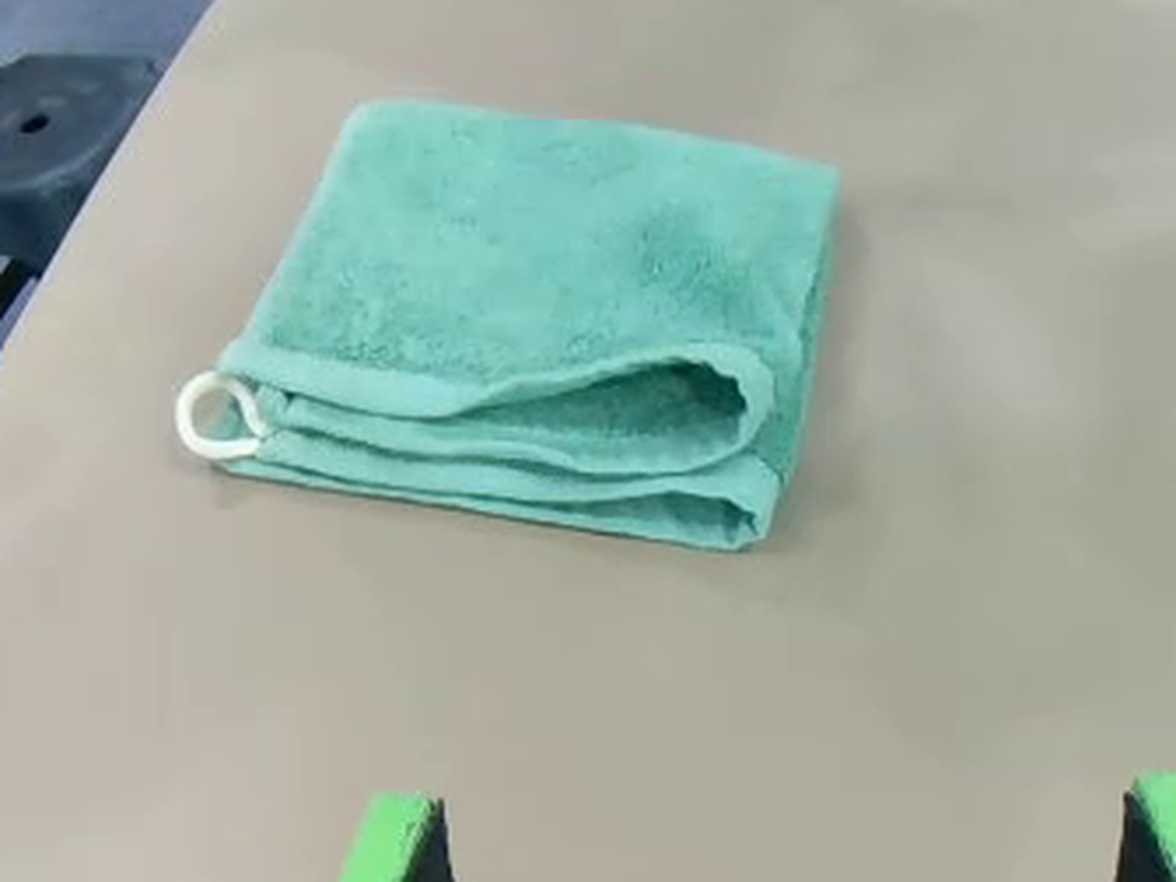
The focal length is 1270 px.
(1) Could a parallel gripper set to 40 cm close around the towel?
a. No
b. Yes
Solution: b
